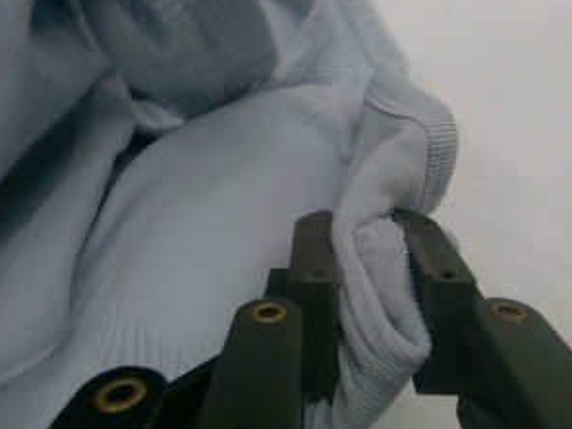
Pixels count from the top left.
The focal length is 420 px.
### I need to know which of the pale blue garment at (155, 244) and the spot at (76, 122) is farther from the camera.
The spot at (76, 122)

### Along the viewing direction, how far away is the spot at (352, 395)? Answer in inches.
3.1 in

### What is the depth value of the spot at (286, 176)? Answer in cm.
14.9 cm

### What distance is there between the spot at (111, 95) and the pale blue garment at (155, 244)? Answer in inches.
2.9 in

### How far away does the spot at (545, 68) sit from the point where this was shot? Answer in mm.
198 mm

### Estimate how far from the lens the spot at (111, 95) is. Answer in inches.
6.7 in

